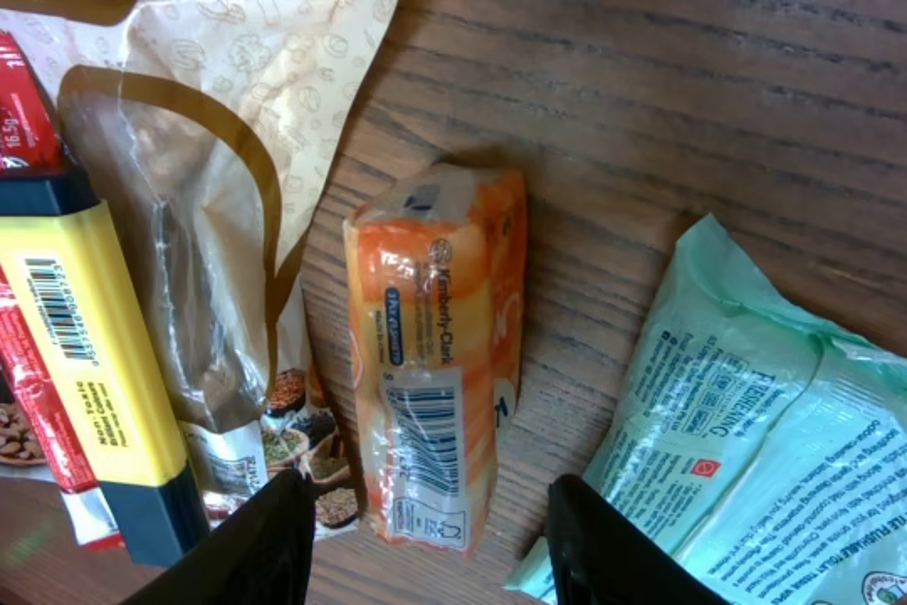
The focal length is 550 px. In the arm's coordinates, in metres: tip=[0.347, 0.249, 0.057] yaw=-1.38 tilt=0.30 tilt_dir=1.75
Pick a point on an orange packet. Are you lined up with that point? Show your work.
Orange packet: pixel (432, 353)
Spot straight below the gripper: (452, 458)
Offset right in the picture ≈ -0.004 m
Offset up in the picture ≈ 0.022 m
Picture right, in the arm's axes = (cos(yaw), sin(yaw)) = (cos(-1.38), sin(-1.38)) = (0.190, -0.982)
Picture up, in the arm's axes = (-sin(yaw), cos(yaw)) = (0.982, 0.190)
Move = offset right × picture right + offset up × picture up = -0.004 × (0.190, -0.982) + 0.022 × (0.982, 0.190) = (0.021, 0.008) m
New position = tip + move = (0.347, 0.249) + (0.021, 0.008) = (0.368, 0.257) m
Length of the move = √(0.021² + 0.008²) = 0.022 m
Lined up (within 0.02 m)? 0.022 ≥ 0.02, so no
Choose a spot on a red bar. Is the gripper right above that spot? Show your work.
Red bar: pixel (4, 76)
Spot straight below the gripper: (452, 458)
Offset right in the picture ≈ -0.106 m
Offset up in the picture ≈ 0.066 m
Picture right, in the arm's axes = (cos(yaw), sin(yaw)) = (cos(-1.38), sin(-1.38)) = (0.190, -0.982)
Picture up, in the arm's axes = (-sin(yaw), cos(yaw)) = (0.982, 0.190)
Move = offset right × picture right + offset up × picture up = -0.106 × (0.190, -0.982) + 0.066 × (0.982, 0.190) = (0.045, 0.117) m
New position = tip + move = (0.347, 0.249) + (0.045, 0.117) = (0.392, 0.366) m
Length of the move = √(0.045² + 0.117²) = 0.125 m
Lined up (within 0.02 m)? 0.125 ≥ 0.02, so no
